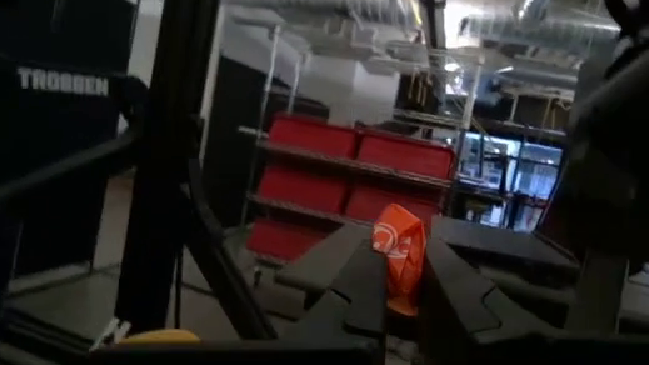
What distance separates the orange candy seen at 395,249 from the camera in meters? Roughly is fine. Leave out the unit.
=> 0.1
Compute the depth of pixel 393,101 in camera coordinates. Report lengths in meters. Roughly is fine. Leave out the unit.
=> 4.3
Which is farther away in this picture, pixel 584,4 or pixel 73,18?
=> pixel 584,4
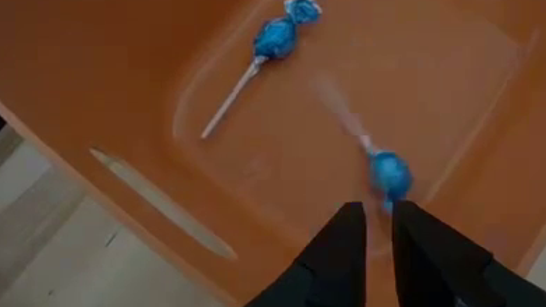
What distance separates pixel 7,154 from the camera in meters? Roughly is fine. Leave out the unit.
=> 0.3
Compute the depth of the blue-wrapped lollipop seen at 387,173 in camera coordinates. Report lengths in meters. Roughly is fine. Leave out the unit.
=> 0.2
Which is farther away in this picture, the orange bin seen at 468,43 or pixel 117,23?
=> orange bin seen at 468,43
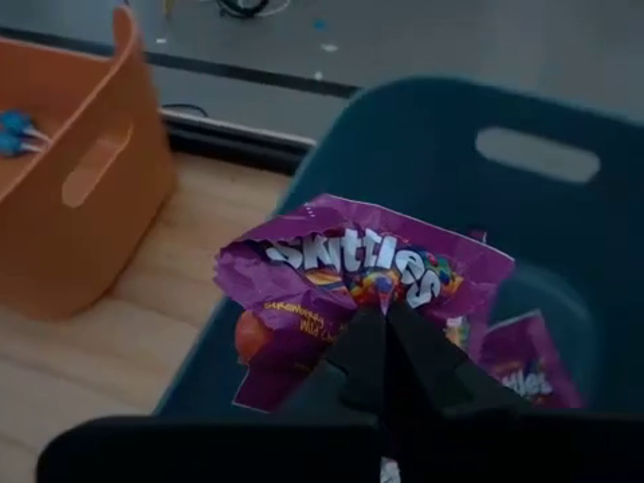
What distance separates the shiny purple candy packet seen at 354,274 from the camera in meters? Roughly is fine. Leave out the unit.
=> 0.1
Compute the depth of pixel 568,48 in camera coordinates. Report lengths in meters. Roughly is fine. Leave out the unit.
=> 1.6
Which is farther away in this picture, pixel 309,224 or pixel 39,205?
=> pixel 39,205
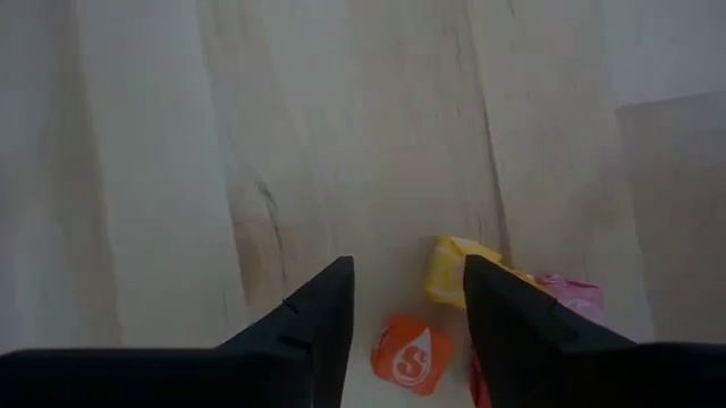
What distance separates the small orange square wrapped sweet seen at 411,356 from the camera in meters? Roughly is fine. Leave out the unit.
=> 0.1
